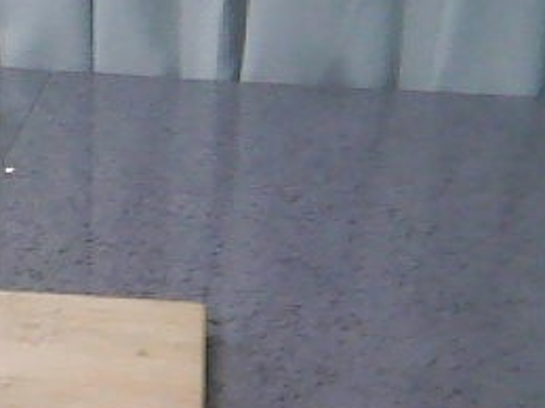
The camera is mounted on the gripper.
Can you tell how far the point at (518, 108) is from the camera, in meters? 0.757 meters
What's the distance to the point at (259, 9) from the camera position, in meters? 0.743 meters
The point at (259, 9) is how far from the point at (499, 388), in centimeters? 40.1 centimeters
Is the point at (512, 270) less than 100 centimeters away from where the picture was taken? yes
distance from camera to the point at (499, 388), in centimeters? 41.3 centimeters
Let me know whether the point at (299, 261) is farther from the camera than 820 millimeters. no
